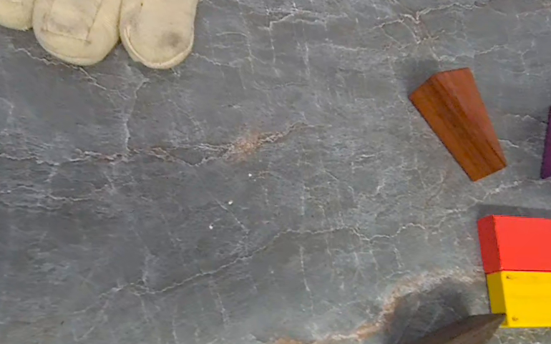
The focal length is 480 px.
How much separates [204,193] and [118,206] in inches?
1.67

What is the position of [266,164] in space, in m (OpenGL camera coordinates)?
(-0.005, 0.003, -0.262)

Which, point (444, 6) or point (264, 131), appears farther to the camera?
point (444, 6)

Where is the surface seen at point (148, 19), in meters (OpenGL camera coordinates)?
(-0.065, 0.073, -0.247)

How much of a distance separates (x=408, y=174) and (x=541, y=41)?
16.3 cm

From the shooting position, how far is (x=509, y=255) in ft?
0.905

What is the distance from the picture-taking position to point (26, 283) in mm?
211

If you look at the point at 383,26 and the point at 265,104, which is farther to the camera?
the point at 383,26

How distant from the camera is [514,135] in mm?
323

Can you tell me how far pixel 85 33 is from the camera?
0.234 m

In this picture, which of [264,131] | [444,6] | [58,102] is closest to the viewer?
[58,102]

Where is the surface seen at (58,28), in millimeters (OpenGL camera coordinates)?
(-104, 64, -229)

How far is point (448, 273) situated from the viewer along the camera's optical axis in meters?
0.277

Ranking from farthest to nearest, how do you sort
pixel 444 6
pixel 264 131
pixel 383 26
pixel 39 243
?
pixel 444 6
pixel 383 26
pixel 264 131
pixel 39 243

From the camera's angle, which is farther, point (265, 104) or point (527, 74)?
point (527, 74)

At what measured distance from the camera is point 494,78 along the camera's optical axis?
33.2 cm

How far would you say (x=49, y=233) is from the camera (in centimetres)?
22.0

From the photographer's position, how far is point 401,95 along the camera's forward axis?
0.997ft

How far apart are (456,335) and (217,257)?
123 millimetres

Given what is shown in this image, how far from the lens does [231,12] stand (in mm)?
284

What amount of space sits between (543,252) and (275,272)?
16.1cm

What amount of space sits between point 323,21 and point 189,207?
14.1 cm

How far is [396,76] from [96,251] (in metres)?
0.203
